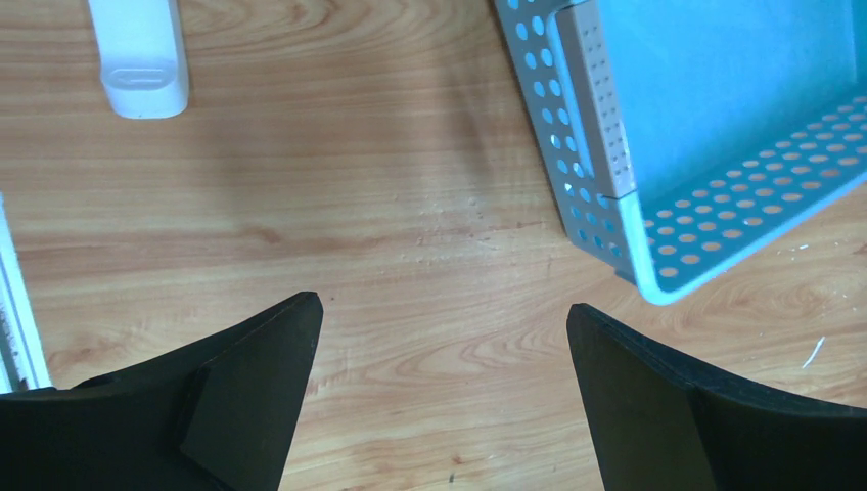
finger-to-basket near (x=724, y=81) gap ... 27cm.
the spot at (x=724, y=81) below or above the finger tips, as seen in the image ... Above.
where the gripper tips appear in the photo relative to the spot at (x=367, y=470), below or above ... Above.
